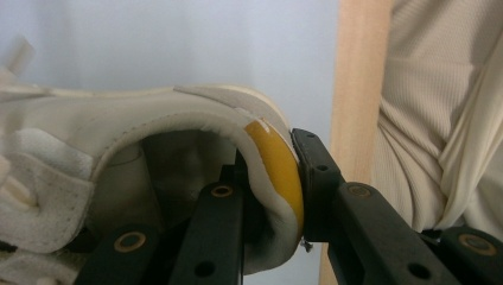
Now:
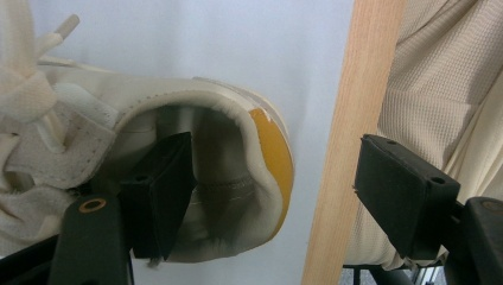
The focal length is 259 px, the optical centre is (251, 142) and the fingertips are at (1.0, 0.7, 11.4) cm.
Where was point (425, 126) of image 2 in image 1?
[429, 91]
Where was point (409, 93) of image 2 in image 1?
[412, 60]
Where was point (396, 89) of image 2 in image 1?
[399, 57]
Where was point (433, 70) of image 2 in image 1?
[434, 34]
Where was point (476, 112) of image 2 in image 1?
[480, 72]
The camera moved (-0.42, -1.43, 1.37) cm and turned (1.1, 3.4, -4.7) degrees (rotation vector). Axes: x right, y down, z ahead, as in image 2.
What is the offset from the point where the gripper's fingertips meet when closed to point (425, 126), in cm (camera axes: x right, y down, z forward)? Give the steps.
Same point in image 1: (429, 91)
Lens distortion: small
Without the rotation = (429, 91) rotated by (-1.1, -3.4, 4.7) degrees = (410, 111)
Shift in x = 410 - 425 = -15 px
Pixels from centre = 410 - 251 = 159 px
Depth = (focal length × move right - pixels from centre × move ahead) / shift = (259 × (-0.42) - 159 × 1.37) / (-15) = (-108.78 - 217.83) / (-15) = -326.61 / (-15) = 21.8 cm
Right of the camera ≈ 14.8 cm
Down from the camera ≈ -1.4 cm
Offset = (right, down, depth) - fingertips = (14.8, -1.4, 21.8) - (1.0, 0.7, 11.4) = (13.8, -2.1, 10.4) cm
Is that point where the fingertips would close? no
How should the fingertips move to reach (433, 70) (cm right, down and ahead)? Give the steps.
Same point in image 1: (434, 34)
Lens distortion: small
Without the rotation = (434, 34) rotated by (-1.1, -3.4, 4.7) degrees = (418, 58)
Shift in x = 418 - 433 = -15 px
Pixels from centre = 418 - 251 = 167 px
Depth = (focal length × move right - pixels from centre × move ahead) / shift = (259 × (-0.42) - 167 × 1.37) / (-15) = (-108.78 - 228.79) / (-15) = -337.57 / (-15) = 22.5 cm
Right of the camera ≈ 16.0 cm
Down from the camera ≈ -6.4 cm
Offset = (right, down, depth) - fingertips = (16.0, -6.4, 22.5) - (1.0, 0.7, 11.4) = (15.0, -7.1, 11.1) cm
Is that point where the fingertips would close? no
